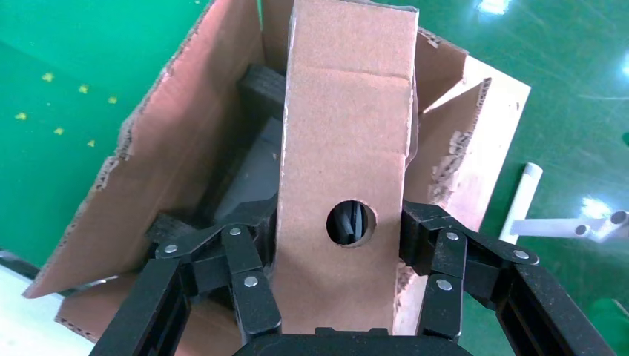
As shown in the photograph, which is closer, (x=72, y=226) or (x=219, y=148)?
(x=72, y=226)

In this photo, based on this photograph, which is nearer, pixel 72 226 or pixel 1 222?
pixel 72 226

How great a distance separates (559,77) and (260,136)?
588mm

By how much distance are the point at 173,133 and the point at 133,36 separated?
217 mm

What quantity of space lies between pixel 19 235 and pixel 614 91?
1058 mm

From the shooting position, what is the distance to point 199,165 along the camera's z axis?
494mm

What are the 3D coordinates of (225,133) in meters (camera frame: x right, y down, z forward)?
(-0.153, -0.082, 0.547)

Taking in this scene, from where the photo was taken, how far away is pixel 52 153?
45.9cm

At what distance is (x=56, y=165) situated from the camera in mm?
459

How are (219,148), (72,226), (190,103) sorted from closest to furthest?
(72,226)
(190,103)
(219,148)

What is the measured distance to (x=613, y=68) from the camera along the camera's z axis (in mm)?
642

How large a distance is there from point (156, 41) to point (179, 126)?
189 mm

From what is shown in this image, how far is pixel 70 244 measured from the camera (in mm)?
284

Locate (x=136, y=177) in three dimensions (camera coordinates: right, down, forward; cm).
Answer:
(-19.2, -0.4, 34.2)

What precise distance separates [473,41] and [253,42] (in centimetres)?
41.3

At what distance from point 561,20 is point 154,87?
74.7 centimetres

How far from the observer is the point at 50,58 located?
1.524ft

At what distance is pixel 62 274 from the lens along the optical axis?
29.4 cm

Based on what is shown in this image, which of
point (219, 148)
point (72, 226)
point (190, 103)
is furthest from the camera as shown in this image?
point (219, 148)

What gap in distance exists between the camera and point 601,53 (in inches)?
25.09

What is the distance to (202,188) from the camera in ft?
1.789

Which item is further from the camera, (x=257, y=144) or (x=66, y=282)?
(x=257, y=144)

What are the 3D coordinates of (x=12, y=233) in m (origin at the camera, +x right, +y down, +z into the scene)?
(-0.424, 0.072, 0.448)
